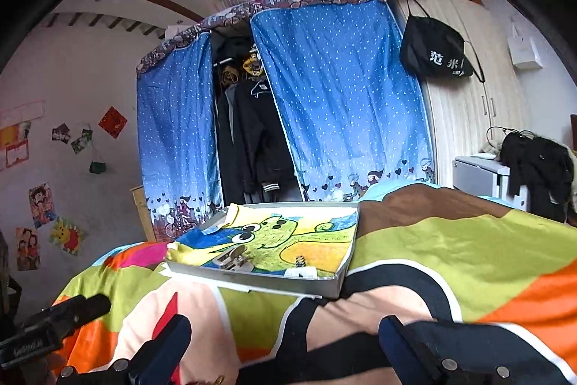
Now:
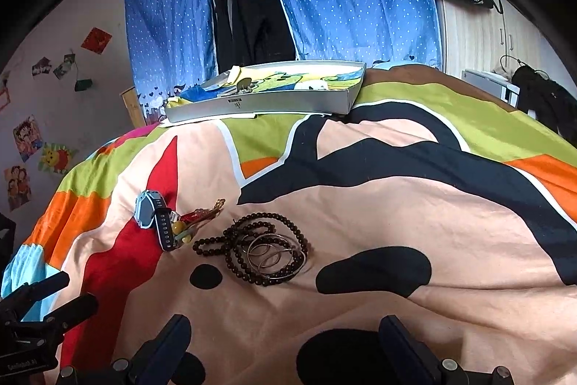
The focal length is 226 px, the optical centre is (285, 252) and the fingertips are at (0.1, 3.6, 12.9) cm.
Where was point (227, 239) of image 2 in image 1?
out of view
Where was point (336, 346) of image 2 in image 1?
out of view
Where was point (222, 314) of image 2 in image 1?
out of view
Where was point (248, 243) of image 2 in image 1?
out of view
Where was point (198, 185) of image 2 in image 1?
[199, 355]
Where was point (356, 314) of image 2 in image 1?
out of view
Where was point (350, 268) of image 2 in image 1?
out of view
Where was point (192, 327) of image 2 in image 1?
out of view
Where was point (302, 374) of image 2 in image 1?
out of view
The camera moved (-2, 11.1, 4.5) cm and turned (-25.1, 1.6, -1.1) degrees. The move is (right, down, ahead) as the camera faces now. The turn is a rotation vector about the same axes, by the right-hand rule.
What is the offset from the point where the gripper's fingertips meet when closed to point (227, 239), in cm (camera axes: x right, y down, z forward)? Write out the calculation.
Match in image 1: out of view, so can't triangulate
Depth ≈ 21.7 cm
Right of the camera = (x − centre x) × depth ÷ focal length = (227 − 285) × 21.7 ÷ 226 = -5.6 cm
Down from the camera = (y − centre y) × depth ÷ focal length = (239 − 252) × 21.7 ÷ 226 = -1.2 cm
From the fingertips = (right, down, depth) − fingertips = (-5.6, -1.2, 21.7) − (0.1, 3.6, 12.9) = (-5.7, -4.8, 8.8) cm
Would the fingertips close on that exact spot? no
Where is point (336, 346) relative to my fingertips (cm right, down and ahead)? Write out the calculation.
Match in image 1: out of view, so can't triangulate
Depth ≈ 11.3 cm
Right of the camera ≈ 2.8 cm
Down from the camera ≈ 5.1 cm
From the fingertips = (right, down, depth) − fingertips = (2.8, 5.1, 11.3) − (0.1, 3.6, 12.9) = (2.7, 1.5, -1.6) cm
Would the fingertips close on that exact spot? maybe
